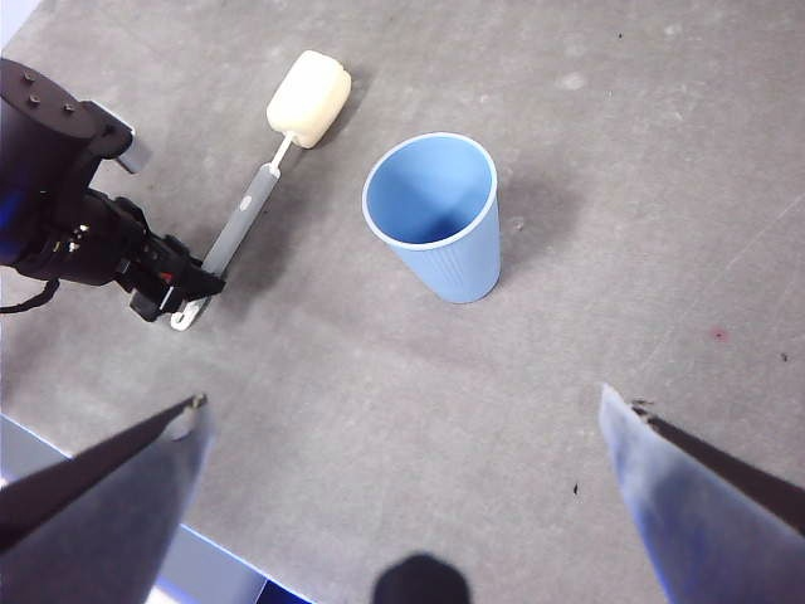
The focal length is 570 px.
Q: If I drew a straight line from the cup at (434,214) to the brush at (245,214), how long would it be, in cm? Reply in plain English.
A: The direct distance between the cup at (434,214) and the brush at (245,214) works out to 18.9 centimeters.
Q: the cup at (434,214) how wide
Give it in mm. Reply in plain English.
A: The width of the cup at (434,214) is 79 millimeters.
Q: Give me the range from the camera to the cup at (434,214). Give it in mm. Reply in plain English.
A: The cup at (434,214) appears at a camera distance of 411 millimeters.
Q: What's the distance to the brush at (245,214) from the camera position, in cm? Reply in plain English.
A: The depth of the brush at (245,214) is 50.4 centimeters.
